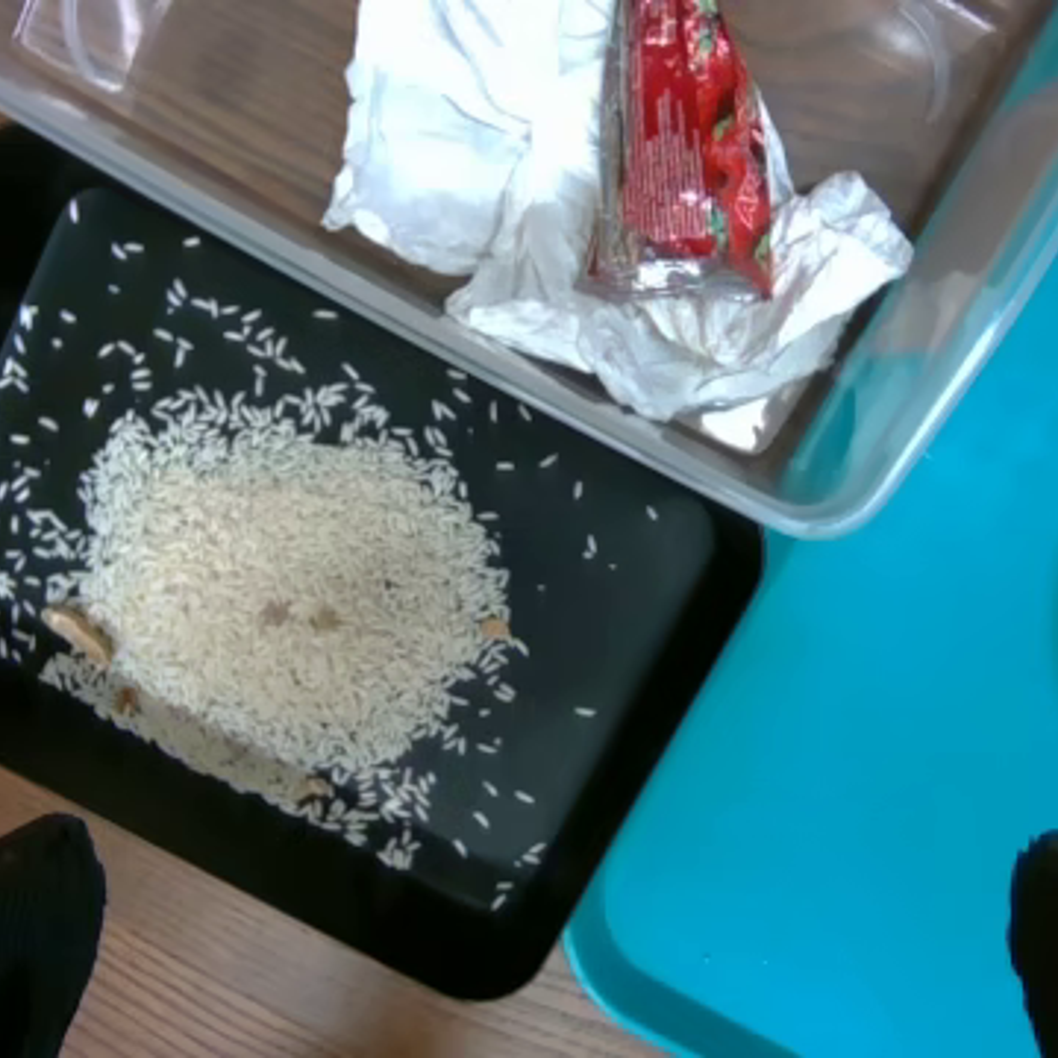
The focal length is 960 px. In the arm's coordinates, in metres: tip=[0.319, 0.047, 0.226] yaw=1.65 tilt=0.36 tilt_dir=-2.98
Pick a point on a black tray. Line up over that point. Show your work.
Black tray: pixel (418, 915)
Going straight down, the gripper lands at: (580, 567)
Offset right in the image ≈ -0.054 m
Offset up in the image ≈ -0.123 m
Image right, in the arm's axes = (cos(yaw), sin(yaw)) = (cos(1.65), sin(1.65)) = (-0.079, 0.997)
Image up, in the arm's axes = (-sin(yaw), cos(yaw)) = (-0.997, -0.079)
Move = offset right × image right + offset up × image up = -0.054 × (-0.079, 0.997) + (-0.123) × (-0.997, -0.079) = (0.127, -0.044) m
Target = tip + move = (0.319, 0.047) + (0.127, -0.044) = (0.446, 0.003) m
Length of the move = √(0.127² + (-0.044)²) = 0.134 m
Lined up to begin with (within 0.02 m)? 0.134 ≥ 0.02, so no
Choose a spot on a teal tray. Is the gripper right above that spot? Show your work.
Teal tray: pixel (894, 739)
Going straight down, the gripper lands at: (580, 567)
Offset right in the image ≈ 0.109 m
Offset up in the image ≈ -0.058 m
Image right, in the arm's axes = (cos(yaw), sin(yaw)) = (cos(1.65), sin(1.65)) = (-0.079, 0.997)
Image up, in the arm's axes = (-sin(yaw), cos(yaw)) = (-0.997, -0.079)
Move = offset right × image right + offset up × image up = 0.109 × (-0.079, 0.997) + (-0.058) × (-0.997, -0.079) = (0.049, 0.113) m
Target = tip + move = (0.319, 0.047) + (0.049, 0.113) = (0.368, 0.160) m
Length of the move = √(0.049² + 0.113²) = 0.123 m
Lined up (within 0.02 m)? 0.123 ≥ 0.02, so no
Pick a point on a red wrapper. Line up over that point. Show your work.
Red wrapper: pixel (680, 245)
Going straight down, the gripper lands at: (580, 567)
Offset right in the image ≈ 0.028 m
Offset up in the image ≈ 0.098 m
Image right, in the arm's axes = (cos(yaw), sin(yaw)) = (cos(1.65), sin(1.65)) = (-0.079, 0.997)
Image up, in the arm's axes = (-sin(yaw), cos(yaw)) = (-0.997, -0.079)
Move = offset right × image right + offset up × image up = 0.028 × (-0.079, 0.997) + 0.098 × (-0.997, -0.079) = (-0.100, 0.020) m
Target = tip + move = (0.319, 0.047) + (-0.100, 0.020) = (0.219, 0.067) m
Length of the move = √((-0.100)² + 0.020²) = 0.102 m
Lined up to begin with (within 0.02 m)? 0.102 ≥ 0.02, so no
